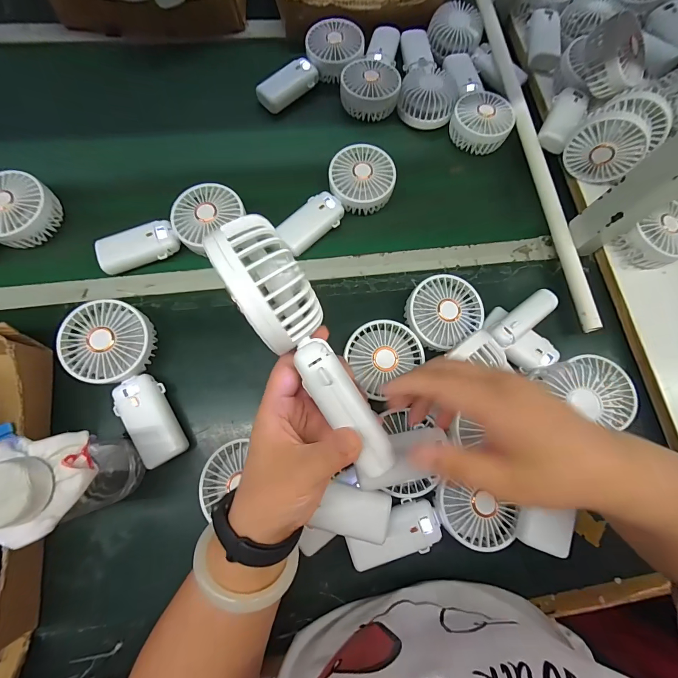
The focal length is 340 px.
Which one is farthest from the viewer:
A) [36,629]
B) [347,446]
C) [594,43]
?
[594,43]

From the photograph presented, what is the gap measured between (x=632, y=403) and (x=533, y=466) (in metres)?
0.296

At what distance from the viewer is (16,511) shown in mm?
225

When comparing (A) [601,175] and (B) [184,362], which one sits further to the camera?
(A) [601,175]

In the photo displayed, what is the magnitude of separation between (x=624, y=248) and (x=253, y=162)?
536mm

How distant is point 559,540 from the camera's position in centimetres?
31.2

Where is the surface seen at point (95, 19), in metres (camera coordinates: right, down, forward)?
(-0.361, -0.474, 0.502)

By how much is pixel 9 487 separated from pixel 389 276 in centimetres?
40.1

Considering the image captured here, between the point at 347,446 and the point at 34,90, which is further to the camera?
the point at 34,90

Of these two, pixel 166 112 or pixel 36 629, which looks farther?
pixel 166 112

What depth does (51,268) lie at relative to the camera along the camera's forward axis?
0.454 meters

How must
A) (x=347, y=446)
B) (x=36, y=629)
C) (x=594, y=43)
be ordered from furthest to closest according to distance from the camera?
(x=594, y=43), (x=36, y=629), (x=347, y=446)

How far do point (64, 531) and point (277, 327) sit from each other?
1.121 feet

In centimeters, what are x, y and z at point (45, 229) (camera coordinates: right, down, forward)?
(-36.6, -13.7, 42.3)

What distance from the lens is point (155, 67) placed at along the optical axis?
1.566 feet

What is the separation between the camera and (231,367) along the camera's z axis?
42.2 cm

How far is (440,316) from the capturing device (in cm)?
38.7

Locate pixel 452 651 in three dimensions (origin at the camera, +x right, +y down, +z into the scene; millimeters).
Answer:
(72, 197, 214)

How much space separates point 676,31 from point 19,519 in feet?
3.032

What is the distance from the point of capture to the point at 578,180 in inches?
18.70

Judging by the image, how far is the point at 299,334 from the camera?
21.4 cm

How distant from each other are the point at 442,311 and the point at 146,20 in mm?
629

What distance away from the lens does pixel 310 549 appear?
33.8cm
